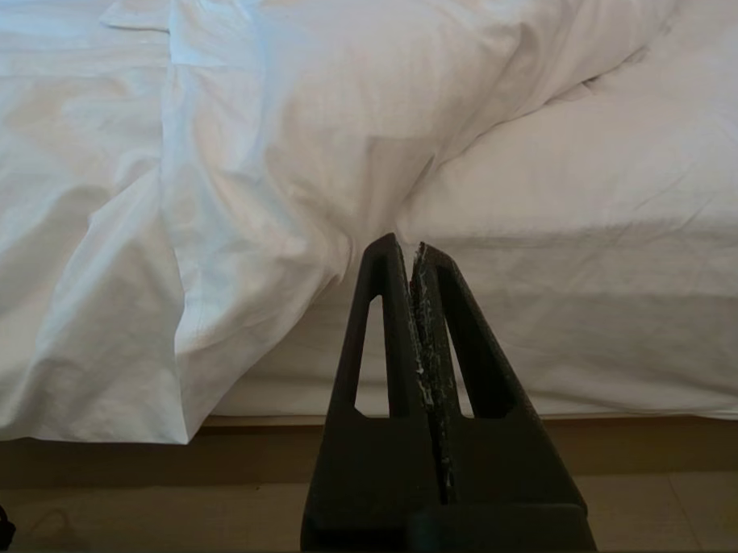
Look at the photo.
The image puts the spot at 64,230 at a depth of 35.8 centimetres.
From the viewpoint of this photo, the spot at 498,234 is 40.5 centimetres away.
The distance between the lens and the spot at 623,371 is 47.9 centimetres.
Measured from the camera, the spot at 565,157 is 42.5 centimetres away.
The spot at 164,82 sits 42.3 centimetres from the camera.
